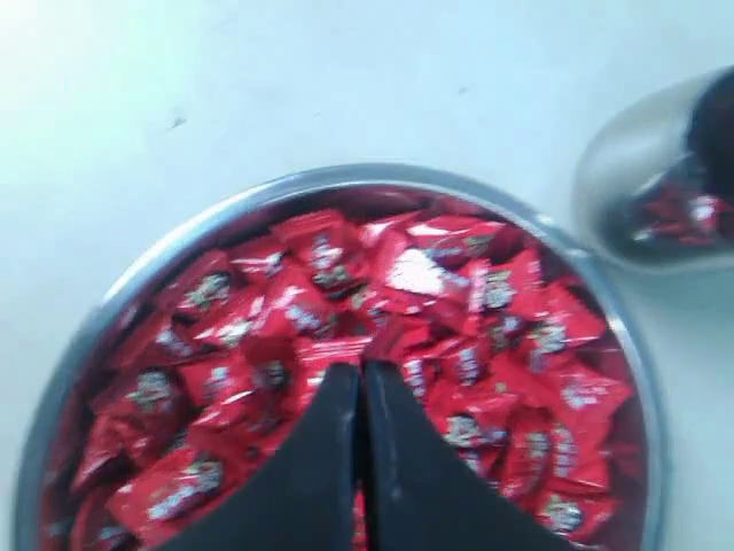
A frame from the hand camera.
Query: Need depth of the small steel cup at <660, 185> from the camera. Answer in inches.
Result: about 7.5 in
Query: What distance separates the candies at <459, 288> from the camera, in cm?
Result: about 21.3 cm
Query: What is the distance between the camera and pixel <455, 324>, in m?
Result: about 0.219 m
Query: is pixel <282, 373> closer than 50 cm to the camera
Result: yep
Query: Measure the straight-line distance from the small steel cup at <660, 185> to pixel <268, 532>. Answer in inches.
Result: about 6.9 in
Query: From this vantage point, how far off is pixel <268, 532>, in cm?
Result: about 6.1 cm
